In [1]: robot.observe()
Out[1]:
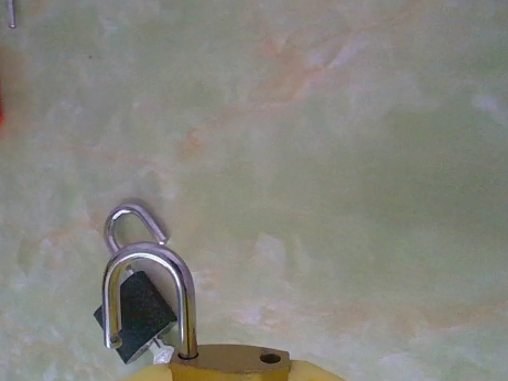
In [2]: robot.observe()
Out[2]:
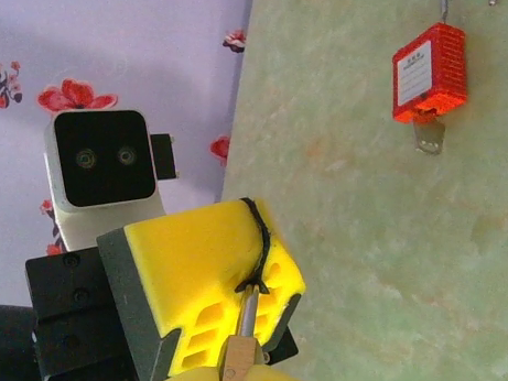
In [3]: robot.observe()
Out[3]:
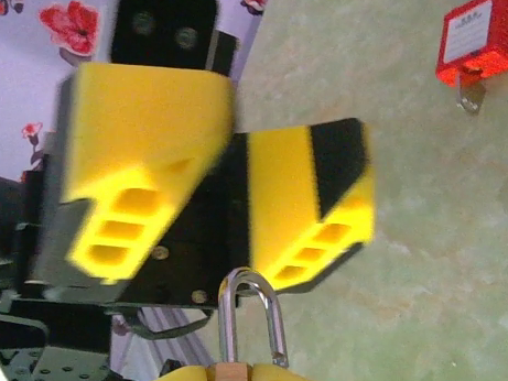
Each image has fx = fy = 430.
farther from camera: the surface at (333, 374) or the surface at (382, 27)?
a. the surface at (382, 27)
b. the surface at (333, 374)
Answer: a
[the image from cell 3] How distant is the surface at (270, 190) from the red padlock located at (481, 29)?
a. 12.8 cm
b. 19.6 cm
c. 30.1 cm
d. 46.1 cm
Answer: b
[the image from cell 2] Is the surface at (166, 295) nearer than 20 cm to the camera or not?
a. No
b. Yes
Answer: b
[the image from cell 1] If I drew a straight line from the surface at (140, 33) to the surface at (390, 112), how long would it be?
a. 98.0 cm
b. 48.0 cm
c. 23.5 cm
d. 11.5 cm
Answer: d
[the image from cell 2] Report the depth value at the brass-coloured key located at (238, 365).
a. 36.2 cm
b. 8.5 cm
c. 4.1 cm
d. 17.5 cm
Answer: b
